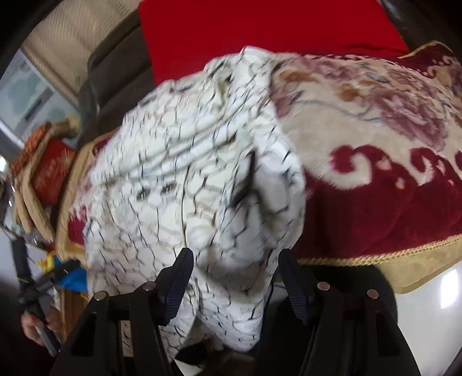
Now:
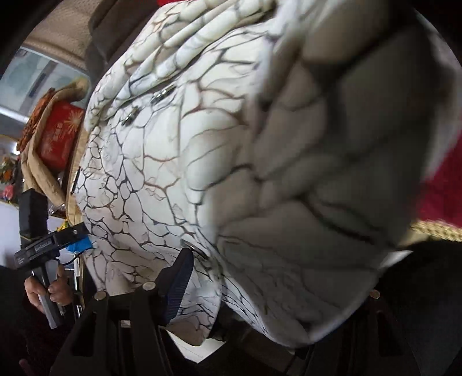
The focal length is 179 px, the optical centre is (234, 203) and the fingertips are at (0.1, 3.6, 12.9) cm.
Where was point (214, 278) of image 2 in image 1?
[194, 302]
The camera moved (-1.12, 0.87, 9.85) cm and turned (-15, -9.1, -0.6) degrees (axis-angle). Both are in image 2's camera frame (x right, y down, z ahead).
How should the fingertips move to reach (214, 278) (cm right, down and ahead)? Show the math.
Match in image 1: (194, 302)
Lens distortion: too large to triangulate
Depth: about 12.1 cm
Right of the camera: about -1.4 cm
Down from the camera: about 5.5 cm
Offset = (right, down, depth) - fingertips = (-1.4, 5.5, 12.1) - (0.1, 3.6, 12.9) = (-1.5, 1.9, -0.8) cm
Between the fingers? maybe
